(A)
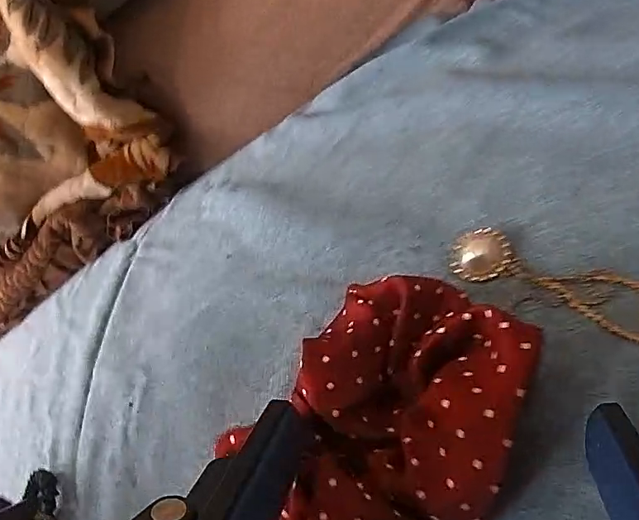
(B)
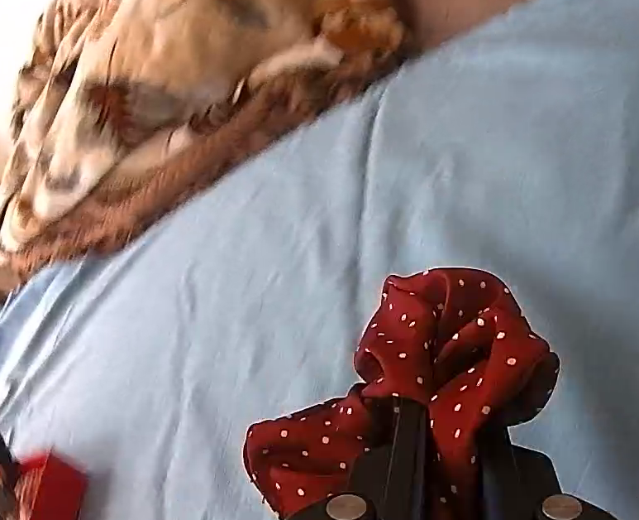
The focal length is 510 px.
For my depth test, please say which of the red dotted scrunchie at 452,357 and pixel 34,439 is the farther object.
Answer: Pixel 34,439.
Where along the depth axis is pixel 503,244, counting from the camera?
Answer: Roughly 21.6 centimeters.
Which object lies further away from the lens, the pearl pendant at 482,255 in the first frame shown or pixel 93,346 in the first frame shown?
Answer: Pixel 93,346 in the first frame shown.
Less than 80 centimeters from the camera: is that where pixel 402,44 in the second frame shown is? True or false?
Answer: True.
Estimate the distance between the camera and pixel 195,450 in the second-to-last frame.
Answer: Roughly 19.3 centimeters.
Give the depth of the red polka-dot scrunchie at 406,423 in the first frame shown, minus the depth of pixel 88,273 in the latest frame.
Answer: -53.2 centimeters.
